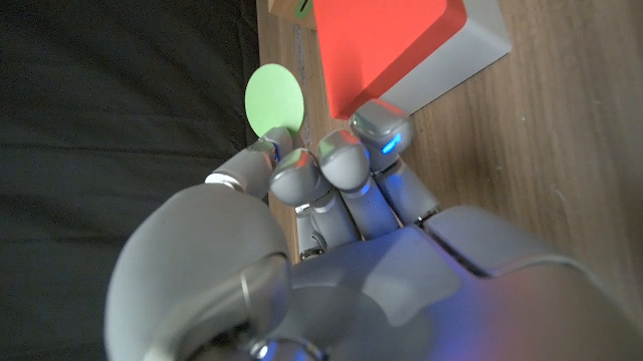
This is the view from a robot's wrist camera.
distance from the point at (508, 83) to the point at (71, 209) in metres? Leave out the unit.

0.748

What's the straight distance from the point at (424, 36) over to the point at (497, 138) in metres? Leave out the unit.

0.091

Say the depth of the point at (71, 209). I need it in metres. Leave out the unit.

0.483

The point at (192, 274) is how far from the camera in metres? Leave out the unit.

0.046

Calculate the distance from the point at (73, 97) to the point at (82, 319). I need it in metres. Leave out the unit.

0.446

